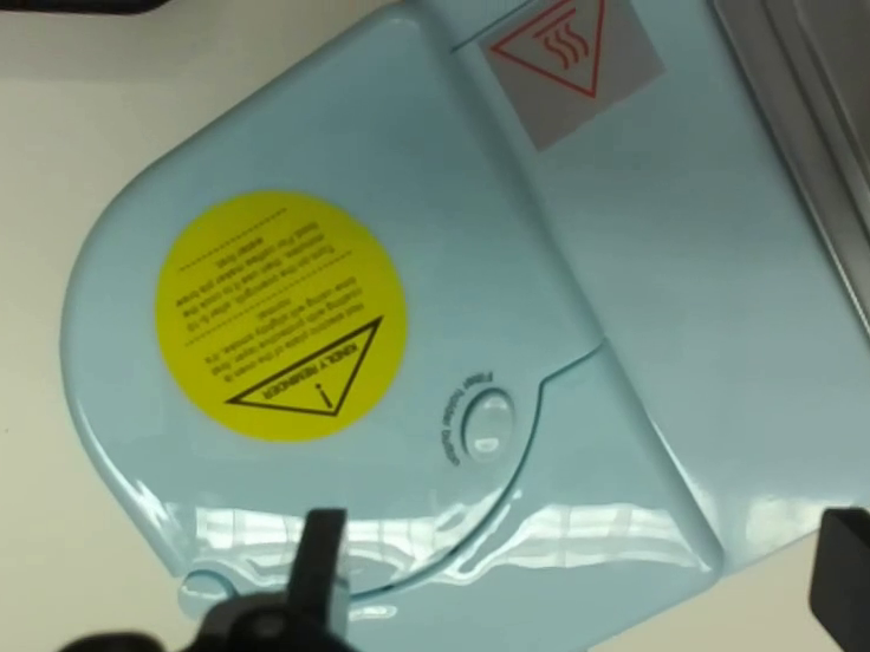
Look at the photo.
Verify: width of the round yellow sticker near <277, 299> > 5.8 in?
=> No
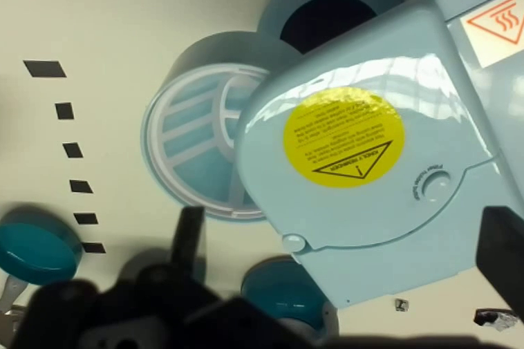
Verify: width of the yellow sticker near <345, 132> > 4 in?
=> No
